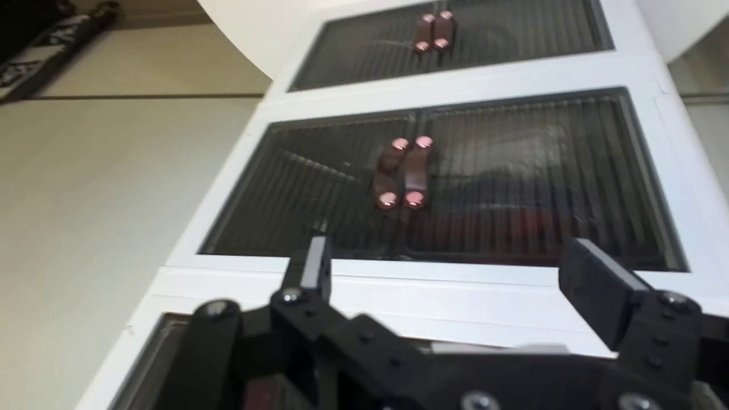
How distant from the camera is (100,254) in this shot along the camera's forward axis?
0.834m

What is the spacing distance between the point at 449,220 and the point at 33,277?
0.881 metres

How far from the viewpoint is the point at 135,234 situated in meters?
0.851

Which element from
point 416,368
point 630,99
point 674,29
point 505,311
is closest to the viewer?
point 416,368

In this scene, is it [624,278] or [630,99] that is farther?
[630,99]

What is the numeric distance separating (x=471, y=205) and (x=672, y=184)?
142 millimetres

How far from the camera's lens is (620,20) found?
0.451 meters

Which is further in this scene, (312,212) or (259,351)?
(312,212)

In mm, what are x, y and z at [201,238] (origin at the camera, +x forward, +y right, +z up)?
(415, -162, -32)

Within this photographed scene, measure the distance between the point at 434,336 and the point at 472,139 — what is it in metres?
0.203

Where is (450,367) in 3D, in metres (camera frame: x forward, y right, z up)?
(0.083, 0.017, -0.032)

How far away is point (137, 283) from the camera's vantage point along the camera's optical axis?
75.9 cm

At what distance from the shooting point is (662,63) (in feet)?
1.281

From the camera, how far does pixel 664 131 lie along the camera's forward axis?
33.5cm

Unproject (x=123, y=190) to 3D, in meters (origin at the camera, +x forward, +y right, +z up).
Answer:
(0.960, -0.554, 0.036)

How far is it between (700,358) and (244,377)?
12.3 cm

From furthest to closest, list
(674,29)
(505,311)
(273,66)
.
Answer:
(273,66), (674,29), (505,311)

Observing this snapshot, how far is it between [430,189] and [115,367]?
304 mm

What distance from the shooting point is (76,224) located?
0.912 m

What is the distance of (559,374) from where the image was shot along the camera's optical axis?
0.296ft

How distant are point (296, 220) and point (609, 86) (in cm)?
32.0

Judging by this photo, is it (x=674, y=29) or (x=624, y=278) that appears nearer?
(x=624, y=278)

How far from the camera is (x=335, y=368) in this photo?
0.306 feet
